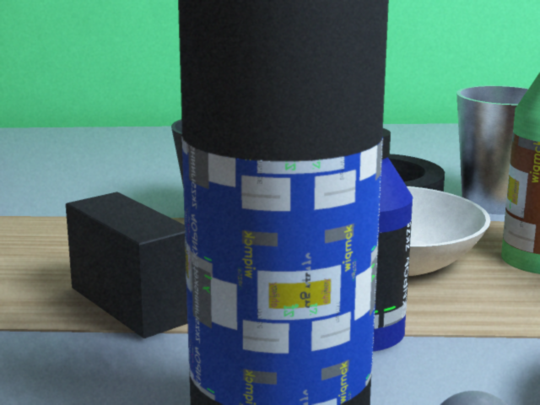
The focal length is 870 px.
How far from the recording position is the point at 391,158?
82.3 cm

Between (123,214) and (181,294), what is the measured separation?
64 millimetres

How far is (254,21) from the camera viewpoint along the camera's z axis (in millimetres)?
328

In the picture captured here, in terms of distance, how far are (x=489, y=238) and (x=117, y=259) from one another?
1.011ft

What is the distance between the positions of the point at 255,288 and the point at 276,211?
0.036 m

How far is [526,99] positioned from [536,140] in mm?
30

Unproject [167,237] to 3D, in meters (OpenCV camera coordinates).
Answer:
(-0.061, 0.021, 0.520)

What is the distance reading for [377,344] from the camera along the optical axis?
1.687ft

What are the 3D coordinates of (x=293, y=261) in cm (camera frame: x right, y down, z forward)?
(1.0, 2.4, 35.8)

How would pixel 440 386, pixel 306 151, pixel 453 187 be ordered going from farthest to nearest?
pixel 453 187 → pixel 440 386 → pixel 306 151

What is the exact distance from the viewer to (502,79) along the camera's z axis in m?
1.067

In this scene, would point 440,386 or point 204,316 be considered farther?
point 440,386

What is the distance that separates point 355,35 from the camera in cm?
33.8

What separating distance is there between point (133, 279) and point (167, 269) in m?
0.021

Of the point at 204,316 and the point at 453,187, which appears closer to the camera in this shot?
the point at 204,316

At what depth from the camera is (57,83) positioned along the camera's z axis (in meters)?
1.041

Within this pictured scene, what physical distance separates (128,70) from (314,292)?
72.7 cm

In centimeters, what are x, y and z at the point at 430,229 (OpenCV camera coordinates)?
(12.4, 2.0, 67.4)

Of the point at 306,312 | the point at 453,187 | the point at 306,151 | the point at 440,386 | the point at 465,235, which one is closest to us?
the point at 306,151

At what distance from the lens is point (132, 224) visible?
53.8cm

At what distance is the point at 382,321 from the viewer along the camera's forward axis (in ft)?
1.674

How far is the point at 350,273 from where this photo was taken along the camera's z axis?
37.2 cm

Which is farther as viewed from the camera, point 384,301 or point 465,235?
point 465,235
